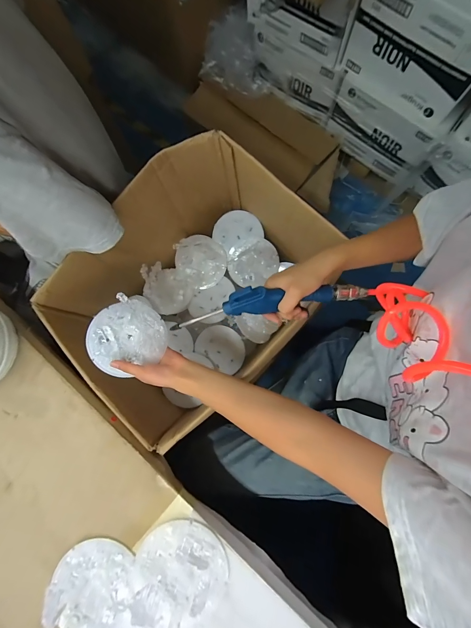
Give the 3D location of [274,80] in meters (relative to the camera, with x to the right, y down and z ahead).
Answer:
(0.155, -0.930, 1.187)

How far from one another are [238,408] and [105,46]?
5.914 ft

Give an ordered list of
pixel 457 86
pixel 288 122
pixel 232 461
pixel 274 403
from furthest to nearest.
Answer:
pixel 288 122 → pixel 457 86 → pixel 232 461 → pixel 274 403

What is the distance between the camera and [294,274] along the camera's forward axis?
0.405 meters

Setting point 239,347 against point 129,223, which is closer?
point 129,223

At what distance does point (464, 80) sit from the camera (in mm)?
818

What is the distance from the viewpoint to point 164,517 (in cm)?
43.4

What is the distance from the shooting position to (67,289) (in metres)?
0.558

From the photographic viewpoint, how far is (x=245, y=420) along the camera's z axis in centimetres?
40.2

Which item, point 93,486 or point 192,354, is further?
point 192,354

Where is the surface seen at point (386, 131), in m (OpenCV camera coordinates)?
(0.528, -0.641, 1.045)

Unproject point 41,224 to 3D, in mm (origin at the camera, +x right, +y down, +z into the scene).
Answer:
(-267, -123, 410)

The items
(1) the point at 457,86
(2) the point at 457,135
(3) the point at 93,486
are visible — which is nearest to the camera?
(3) the point at 93,486

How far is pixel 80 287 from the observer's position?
0.596 m

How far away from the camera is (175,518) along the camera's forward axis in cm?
43.2

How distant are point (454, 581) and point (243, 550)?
31.0 cm

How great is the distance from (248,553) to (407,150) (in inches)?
49.04

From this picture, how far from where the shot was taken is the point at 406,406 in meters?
0.346

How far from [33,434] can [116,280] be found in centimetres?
35.1

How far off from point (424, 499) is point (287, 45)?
135.1cm

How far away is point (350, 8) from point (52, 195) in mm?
1012

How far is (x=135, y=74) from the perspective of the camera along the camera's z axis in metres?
1.437
